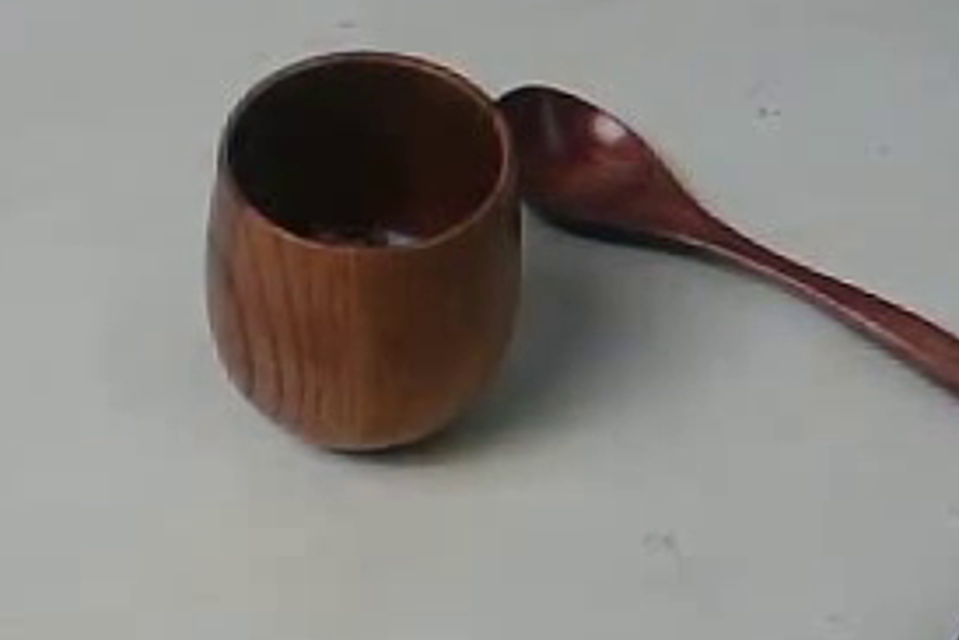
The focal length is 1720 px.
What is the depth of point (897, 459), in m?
0.432
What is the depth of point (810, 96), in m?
0.509
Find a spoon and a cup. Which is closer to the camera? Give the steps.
Spoon: at (596, 176), depth ≈ 47.2 cm
Cup: at (362, 271), depth ≈ 36.4 cm
Compare the depths: 36.4 < 47.2
Answer: cup
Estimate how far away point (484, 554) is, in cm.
41.4
